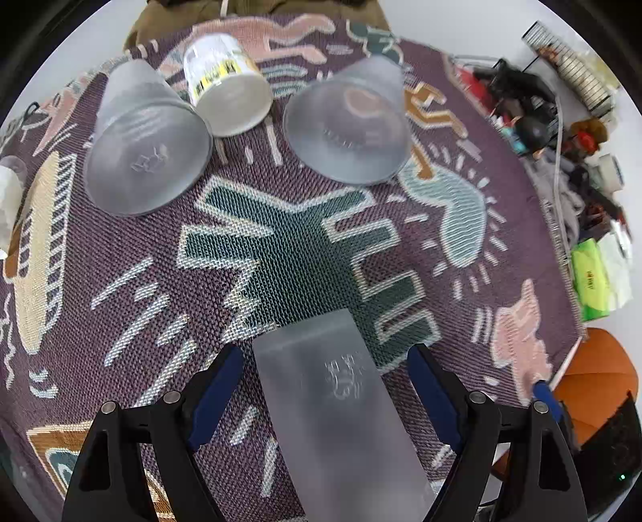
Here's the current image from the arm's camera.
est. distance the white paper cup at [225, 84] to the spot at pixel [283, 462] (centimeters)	25.4
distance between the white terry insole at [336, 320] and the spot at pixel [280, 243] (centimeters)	not in frame
